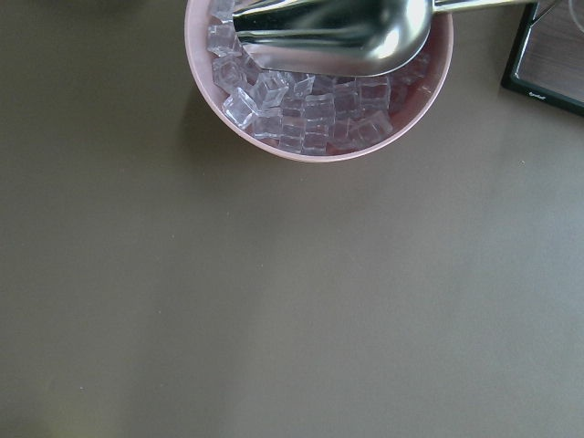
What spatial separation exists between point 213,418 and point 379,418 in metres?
0.15

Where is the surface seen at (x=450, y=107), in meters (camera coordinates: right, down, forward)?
(0.151, -0.106, 0.406)

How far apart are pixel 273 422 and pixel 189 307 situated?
4.98 inches

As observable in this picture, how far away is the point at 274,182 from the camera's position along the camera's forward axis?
39.6cm

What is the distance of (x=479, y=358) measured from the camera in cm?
38.5

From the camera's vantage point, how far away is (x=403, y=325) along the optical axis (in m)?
0.39

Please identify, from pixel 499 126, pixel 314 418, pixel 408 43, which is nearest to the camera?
pixel 408 43

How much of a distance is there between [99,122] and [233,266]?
186mm

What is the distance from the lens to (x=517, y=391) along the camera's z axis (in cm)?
38.3

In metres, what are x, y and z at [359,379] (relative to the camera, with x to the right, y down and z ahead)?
(0.060, 0.146, 0.381)

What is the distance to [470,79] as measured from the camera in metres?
0.41

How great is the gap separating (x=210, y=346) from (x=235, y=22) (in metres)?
0.27

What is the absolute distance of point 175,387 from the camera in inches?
14.85

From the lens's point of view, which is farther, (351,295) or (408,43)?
(351,295)

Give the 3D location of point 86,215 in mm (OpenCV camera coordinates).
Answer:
(-191, -2, 389)

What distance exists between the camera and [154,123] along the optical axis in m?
0.40

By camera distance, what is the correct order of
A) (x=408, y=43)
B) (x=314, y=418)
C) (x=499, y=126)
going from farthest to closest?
(x=499, y=126)
(x=314, y=418)
(x=408, y=43)

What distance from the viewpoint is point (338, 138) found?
33.7 cm

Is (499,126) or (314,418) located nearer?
(314,418)

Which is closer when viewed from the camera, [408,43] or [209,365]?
[408,43]

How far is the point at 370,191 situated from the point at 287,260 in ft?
0.33

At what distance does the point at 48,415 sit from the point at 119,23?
14.50 inches

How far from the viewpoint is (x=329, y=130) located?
34.0cm
